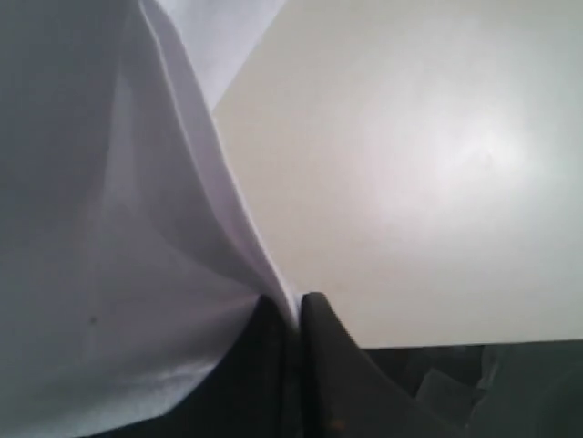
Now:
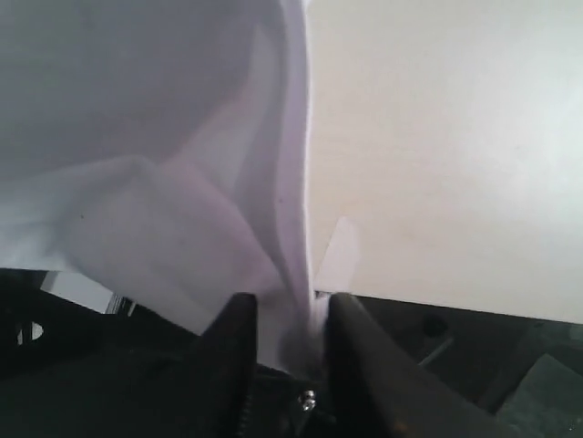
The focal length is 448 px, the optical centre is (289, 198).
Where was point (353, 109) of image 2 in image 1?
[290, 182]
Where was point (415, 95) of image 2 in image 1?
[341, 166]
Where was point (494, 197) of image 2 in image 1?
[409, 248]
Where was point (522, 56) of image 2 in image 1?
[421, 129]
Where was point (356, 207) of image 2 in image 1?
[296, 271]
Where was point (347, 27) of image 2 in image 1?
[282, 112]
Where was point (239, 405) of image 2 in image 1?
on the gripper
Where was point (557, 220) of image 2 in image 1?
[459, 262]
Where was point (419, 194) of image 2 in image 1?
[350, 253]
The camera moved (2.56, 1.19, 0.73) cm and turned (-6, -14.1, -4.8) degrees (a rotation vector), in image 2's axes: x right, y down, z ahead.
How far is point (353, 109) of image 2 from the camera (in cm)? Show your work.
Same point in image 1: (290, 182)
Lens distortion: small
With the camera's turn undone = (290, 182) rotated by (6, 14.1, 4.8) degrees = (407, 138)
Shift in x = 407 − 353 = 54 px
Pixels from centre = 407 − 289 = 118 px
Depth = (focal length × move right − pixels from centre × move ahead) / shift = (448 × 2.56 − 118 × 0.73) / 54 = (1146.88 − 86.14) / 54 = 1060.74 / 54 = 19.6 cm
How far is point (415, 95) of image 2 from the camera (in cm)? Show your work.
Same point in image 1: (341, 166)
Lens distortion: small
With the camera's turn undone = (341, 166) rotated by (6, 14.1, 4.8) degrees = (465, 124)
Shift in x = 465 − 415 = 50 px
Pixels from centre = 465 − 289 = 176 px
Depth = (focal length × move right − pixels from centre × move ahead) / shift = (448 × 2.56 − 176 × 0.73) / 50 = (1146.88 − 128.48) / 50 = 1018.4 / 50 = 20.4 cm
